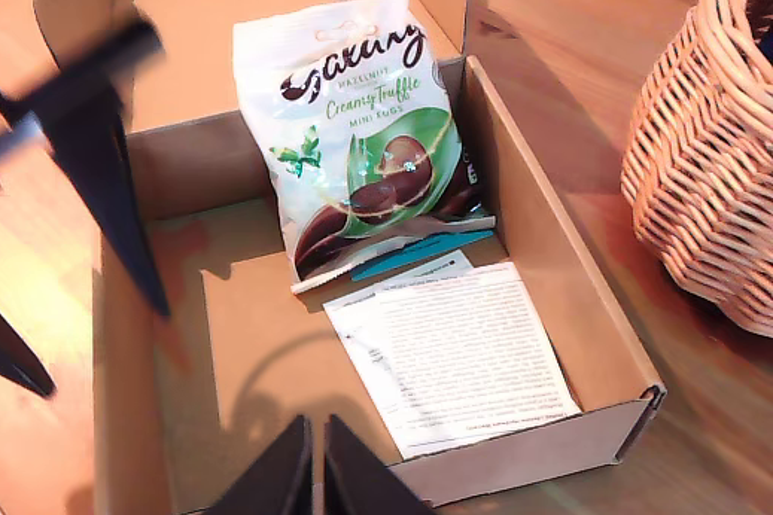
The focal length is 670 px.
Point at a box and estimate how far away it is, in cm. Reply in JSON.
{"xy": [520, 456], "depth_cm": 25.2}
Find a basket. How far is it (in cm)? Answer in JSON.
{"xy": [714, 143], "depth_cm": 25.2}
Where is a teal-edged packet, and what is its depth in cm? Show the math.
Location: (423, 250)
Endpoints: (351, 278), (481, 229)
Size in the image = √((481 − 351)² + (278 − 229)²) = 139 px
True size ≈ 7.5 cm
Distance from the camera = focal length × true size / size in the image = 670 × 7.5 / 139 = 36.2 cm
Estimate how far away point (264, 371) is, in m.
0.330
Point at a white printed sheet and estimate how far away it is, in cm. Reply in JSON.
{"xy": [453, 353], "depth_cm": 32.2}
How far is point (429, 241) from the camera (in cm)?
36.0
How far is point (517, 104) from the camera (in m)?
0.413
